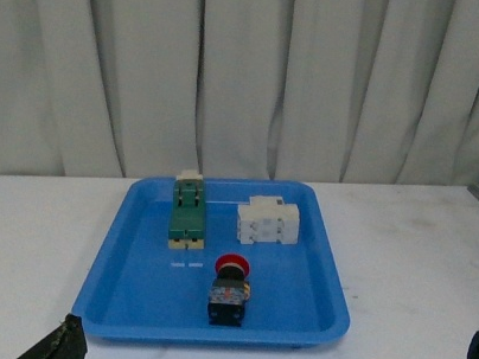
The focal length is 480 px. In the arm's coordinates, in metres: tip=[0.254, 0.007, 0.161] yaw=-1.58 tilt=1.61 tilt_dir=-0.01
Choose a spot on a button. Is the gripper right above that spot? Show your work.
Button: at (229, 288)
Where the gripper would land: below the picture
Offset right in the picture ~ 0.000 m
Offset up in the picture ~ 0.318 m
Picture right, in the arm's axes = (cos(yaw), sin(yaw)) = (cos(-1.58), sin(-1.58)) = (-0.009, -1.000)
Picture up, in the arm's axes = (-sin(yaw), cos(yaw)) = (1.000, -0.009)
Move = offset right * picture right + offset up * picture up = 0.000 * (-0.009, -1.000) + 0.318 * (1.000, -0.009) = (0.318, -0.003) m
New position = tip + move = (0.254, 0.007) + (0.318, -0.003) = (0.572, 0.004) m
Distance to move = sqrt(0.318**2 + (-0.003)**2) = 0.318 m
Lined up (within 0.02 m)? 0.318 >= 0.02, so no
